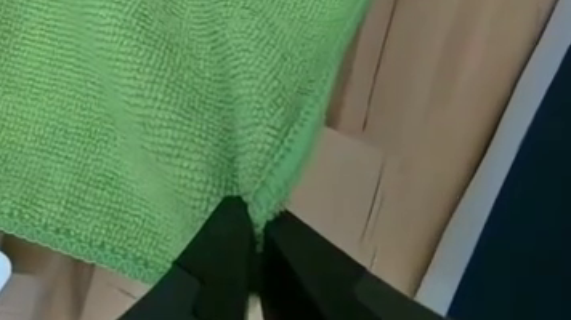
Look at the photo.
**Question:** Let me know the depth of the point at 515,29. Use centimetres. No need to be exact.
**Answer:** 24 cm, roughly.

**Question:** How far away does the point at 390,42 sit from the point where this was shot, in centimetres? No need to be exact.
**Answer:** Roughly 21 cm.

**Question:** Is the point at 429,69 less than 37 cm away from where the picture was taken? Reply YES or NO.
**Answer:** YES

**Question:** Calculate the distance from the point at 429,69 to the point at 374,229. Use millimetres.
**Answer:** They're about 68 mm apart.

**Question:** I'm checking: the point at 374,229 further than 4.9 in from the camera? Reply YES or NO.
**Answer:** YES

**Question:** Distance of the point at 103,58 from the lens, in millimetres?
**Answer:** 131 mm.

